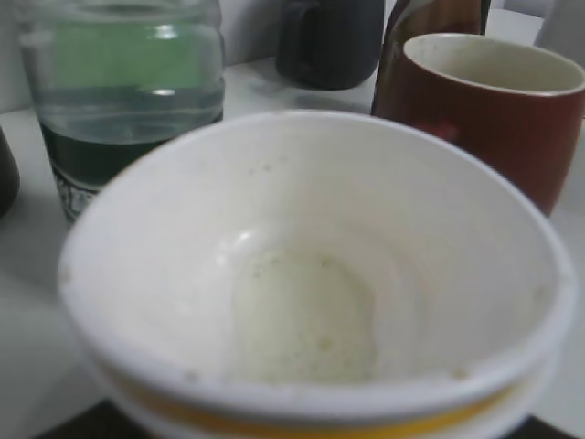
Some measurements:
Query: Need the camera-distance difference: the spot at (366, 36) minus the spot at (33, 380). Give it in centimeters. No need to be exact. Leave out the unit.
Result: 20
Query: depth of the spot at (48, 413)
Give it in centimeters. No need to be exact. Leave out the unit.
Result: 14
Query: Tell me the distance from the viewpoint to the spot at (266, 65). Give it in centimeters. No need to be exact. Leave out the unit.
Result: 42
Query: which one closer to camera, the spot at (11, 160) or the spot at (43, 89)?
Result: spot at (43, 89)
